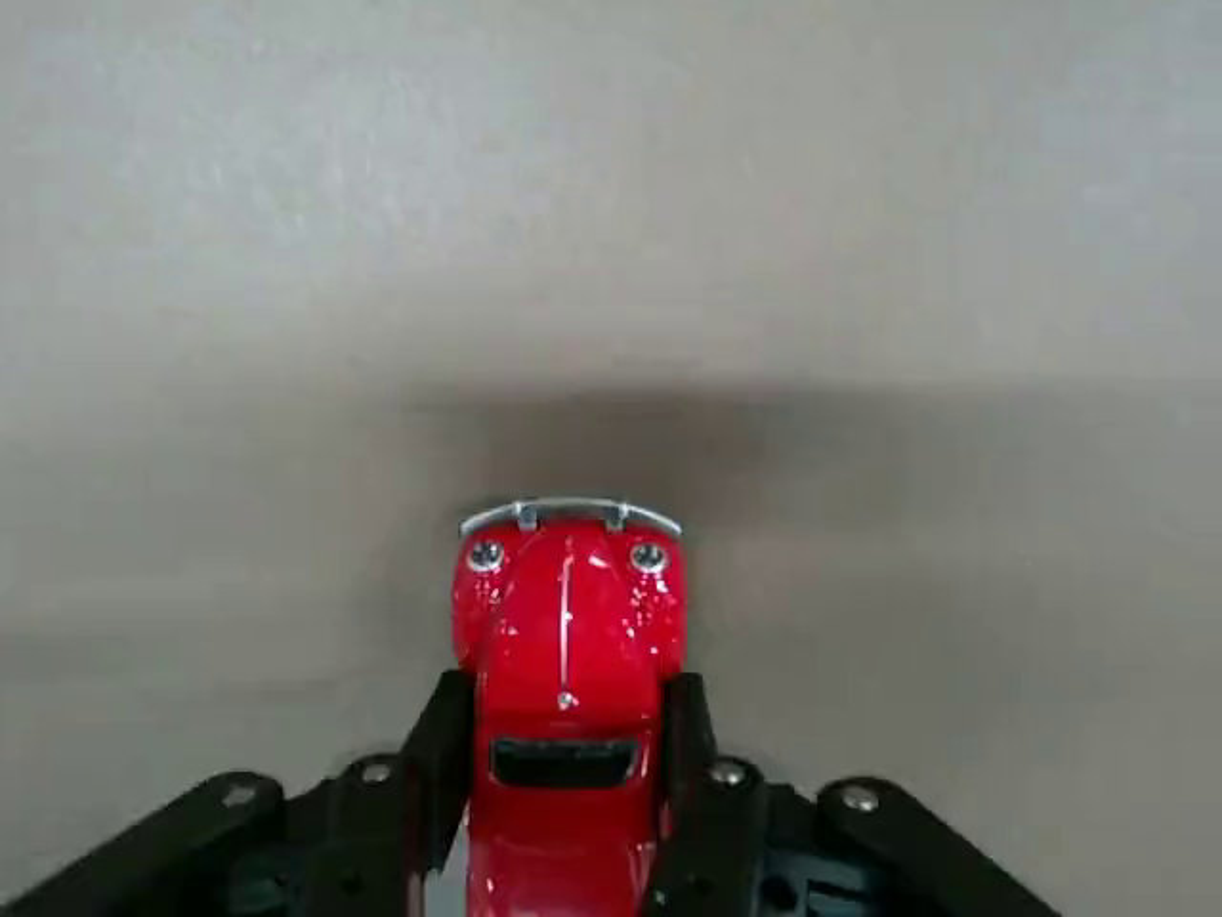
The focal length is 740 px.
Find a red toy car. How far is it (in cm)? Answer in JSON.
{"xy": [569, 610], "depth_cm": 13.5}
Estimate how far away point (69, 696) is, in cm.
17.3
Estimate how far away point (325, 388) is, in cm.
15.9
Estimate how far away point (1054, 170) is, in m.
0.154
